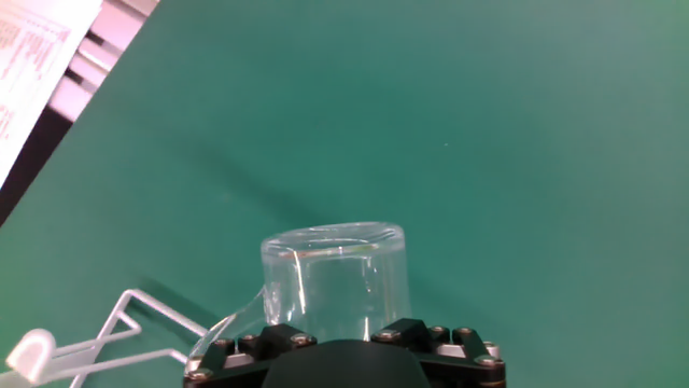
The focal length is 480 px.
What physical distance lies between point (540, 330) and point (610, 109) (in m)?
0.194

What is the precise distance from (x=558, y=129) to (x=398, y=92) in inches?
5.44

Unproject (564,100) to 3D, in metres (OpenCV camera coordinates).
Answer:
(0.183, -0.085, 0.415)

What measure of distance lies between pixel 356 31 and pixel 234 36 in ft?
0.361

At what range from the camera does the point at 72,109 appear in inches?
17.21

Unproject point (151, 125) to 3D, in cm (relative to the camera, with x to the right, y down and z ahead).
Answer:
(-17.5, -6.7, 43.2)

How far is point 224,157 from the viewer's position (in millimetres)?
427

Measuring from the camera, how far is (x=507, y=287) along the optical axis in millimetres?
400

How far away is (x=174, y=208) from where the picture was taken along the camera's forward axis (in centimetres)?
42.5

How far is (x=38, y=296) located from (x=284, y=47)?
306 millimetres

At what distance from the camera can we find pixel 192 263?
16.54 inches

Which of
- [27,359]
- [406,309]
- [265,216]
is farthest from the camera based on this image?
[265,216]

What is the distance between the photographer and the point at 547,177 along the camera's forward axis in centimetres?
40.8

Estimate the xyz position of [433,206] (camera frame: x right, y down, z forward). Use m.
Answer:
(0.072, 0.005, 0.411)

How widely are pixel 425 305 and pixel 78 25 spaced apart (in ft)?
1.309

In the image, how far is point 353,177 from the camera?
16.48 inches

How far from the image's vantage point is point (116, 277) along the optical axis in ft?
1.387

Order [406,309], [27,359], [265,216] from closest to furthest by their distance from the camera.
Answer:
[27,359], [406,309], [265,216]

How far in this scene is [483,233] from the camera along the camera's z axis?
0.406 m

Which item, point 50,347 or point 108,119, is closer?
point 50,347

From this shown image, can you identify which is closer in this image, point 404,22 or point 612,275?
point 612,275

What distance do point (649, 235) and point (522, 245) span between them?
0.102m

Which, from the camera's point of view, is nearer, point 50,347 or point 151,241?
point 50,347
